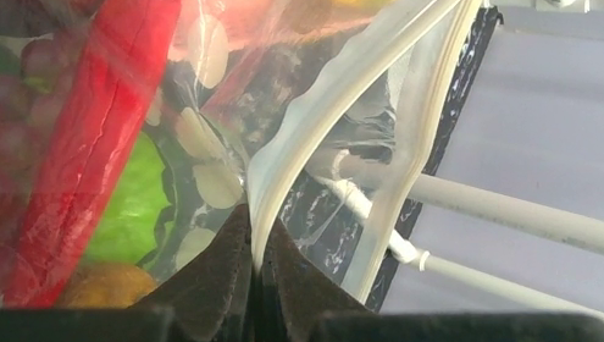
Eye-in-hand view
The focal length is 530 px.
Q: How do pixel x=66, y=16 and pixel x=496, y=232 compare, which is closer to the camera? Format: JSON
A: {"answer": "pixel x=66, y=16"}
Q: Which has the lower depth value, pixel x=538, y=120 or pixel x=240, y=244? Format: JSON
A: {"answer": "pixel x=240, y=244"}
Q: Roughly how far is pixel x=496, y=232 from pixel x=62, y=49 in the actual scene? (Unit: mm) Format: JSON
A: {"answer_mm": 843}
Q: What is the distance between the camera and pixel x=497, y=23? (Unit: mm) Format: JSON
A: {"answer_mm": 1032}
